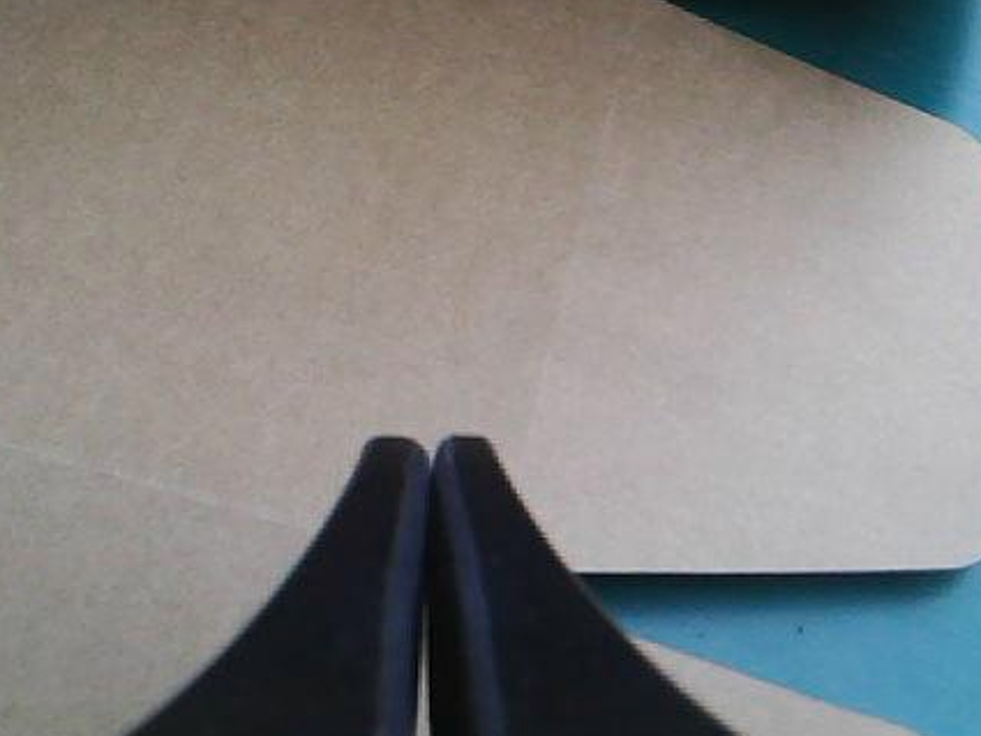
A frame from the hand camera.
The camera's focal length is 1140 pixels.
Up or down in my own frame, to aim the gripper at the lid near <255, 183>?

down

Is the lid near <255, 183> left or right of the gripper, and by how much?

left 1.7 in

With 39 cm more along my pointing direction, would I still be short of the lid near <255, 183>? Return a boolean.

false

